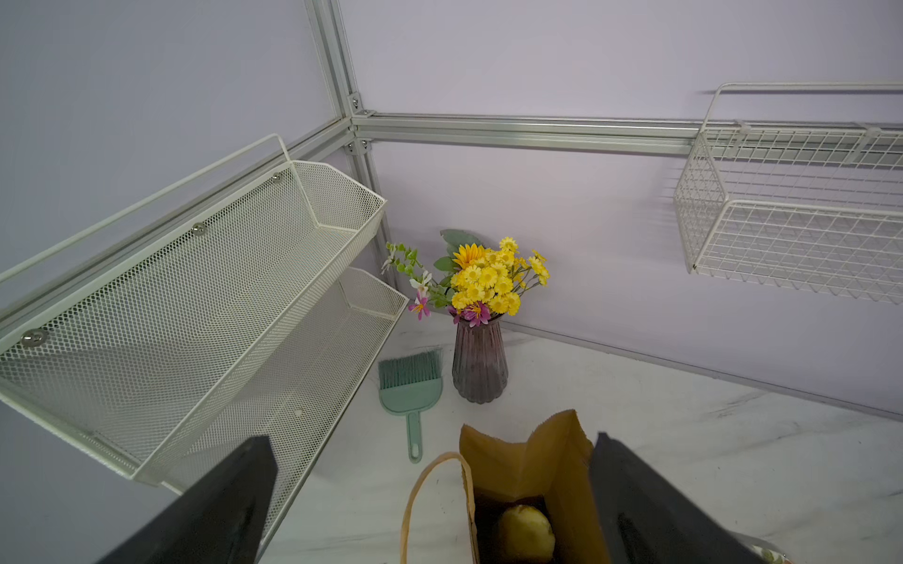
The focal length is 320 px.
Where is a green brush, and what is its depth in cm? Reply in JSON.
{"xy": [410, 385], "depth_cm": 61.1}
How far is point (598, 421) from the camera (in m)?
0.53
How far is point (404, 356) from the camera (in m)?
0.67
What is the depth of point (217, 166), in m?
0.36
